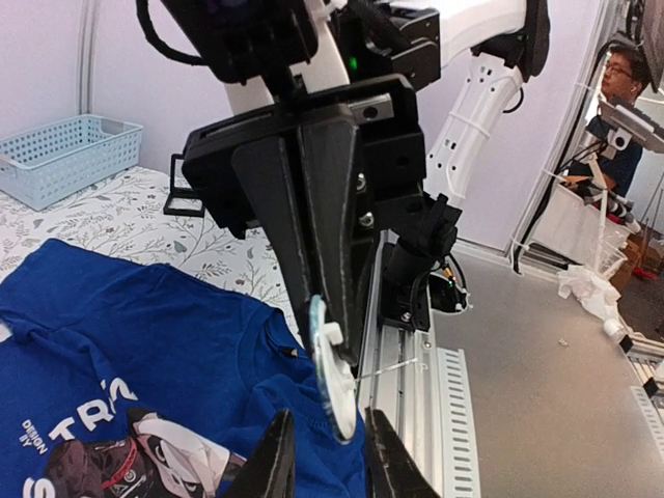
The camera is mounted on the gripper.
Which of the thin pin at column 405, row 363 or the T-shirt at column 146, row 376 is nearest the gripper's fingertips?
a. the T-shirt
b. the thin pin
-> a. the T-shirt
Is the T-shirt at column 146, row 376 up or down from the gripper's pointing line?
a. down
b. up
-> a. down
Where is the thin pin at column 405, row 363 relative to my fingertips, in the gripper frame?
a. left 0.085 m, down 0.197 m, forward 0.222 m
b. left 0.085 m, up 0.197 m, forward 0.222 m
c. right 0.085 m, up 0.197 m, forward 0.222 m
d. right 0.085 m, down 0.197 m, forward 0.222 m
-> d. right 0.085 m, down 0.197 m, forward 0.222 m
